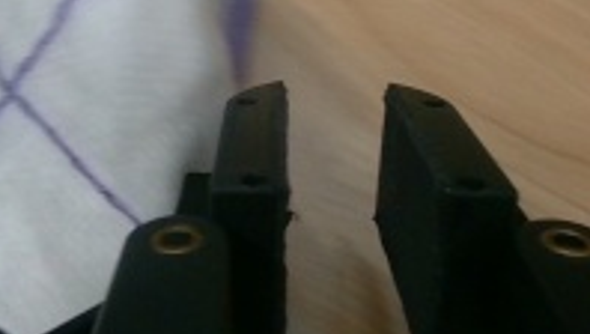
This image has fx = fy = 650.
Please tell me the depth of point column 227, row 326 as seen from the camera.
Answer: Approximately 6.1 centimetres
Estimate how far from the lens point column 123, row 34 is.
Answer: Approximately 10.5 centimetres
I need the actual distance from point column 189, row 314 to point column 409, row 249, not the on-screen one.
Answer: Approximately 3.7 centimetres
